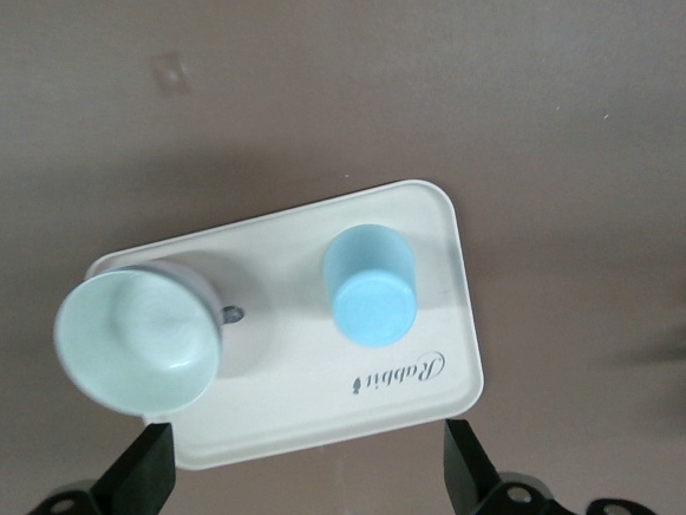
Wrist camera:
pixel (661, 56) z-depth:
331 mm
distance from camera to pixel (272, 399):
416 mm
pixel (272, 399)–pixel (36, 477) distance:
253 mm
